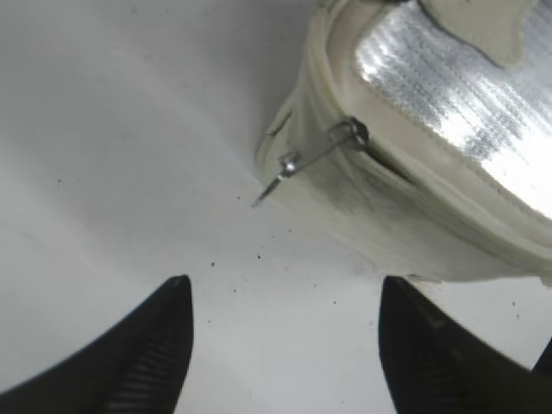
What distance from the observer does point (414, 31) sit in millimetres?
147

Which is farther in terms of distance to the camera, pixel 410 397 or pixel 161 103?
pixel 161 103

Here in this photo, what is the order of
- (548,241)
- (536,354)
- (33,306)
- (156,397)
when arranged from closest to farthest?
1. (156,397)
2. (548,241)
3. (33,306)
4. (536,354)

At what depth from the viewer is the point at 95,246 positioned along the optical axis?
0.246 meters

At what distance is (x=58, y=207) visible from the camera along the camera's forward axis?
0.245 meters

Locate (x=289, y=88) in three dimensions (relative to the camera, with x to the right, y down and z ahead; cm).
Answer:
(0.9, -7.0, 28.6)

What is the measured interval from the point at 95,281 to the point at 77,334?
0.097ft

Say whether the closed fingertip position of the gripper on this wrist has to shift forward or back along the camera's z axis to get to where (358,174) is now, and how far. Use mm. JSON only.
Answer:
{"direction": "forward", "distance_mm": 29}

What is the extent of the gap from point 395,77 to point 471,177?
4.2 centimetres

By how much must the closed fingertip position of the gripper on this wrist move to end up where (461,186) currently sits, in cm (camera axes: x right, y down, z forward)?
(5.8, -3.4, 1.9)

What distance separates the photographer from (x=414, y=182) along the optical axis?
0.137 meters

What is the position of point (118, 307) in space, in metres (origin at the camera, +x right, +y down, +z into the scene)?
(-0.090, 0.066, 0.244)

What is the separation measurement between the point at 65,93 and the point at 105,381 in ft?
0.745

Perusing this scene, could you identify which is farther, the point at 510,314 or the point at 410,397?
the point at 510,314

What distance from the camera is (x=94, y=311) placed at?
0.791ft

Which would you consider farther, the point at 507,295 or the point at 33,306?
the point at 507,295

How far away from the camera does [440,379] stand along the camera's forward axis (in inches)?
3.15

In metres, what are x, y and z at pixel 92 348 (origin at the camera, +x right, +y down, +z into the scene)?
(-0.035, 0.030, 0.081)

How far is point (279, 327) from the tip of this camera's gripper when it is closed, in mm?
150

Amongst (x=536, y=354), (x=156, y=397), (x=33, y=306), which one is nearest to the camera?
(x=156, y=397)

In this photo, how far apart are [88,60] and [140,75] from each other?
31 millimetres

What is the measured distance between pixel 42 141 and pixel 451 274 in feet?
0.753

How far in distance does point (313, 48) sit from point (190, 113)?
0.483 feet

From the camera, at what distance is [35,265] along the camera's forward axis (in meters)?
0.238

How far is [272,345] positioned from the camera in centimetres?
25.9

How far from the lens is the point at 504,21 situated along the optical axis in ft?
0.516

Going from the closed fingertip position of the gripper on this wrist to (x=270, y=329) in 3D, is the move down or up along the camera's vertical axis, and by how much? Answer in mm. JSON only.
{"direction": "down", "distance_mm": 52}
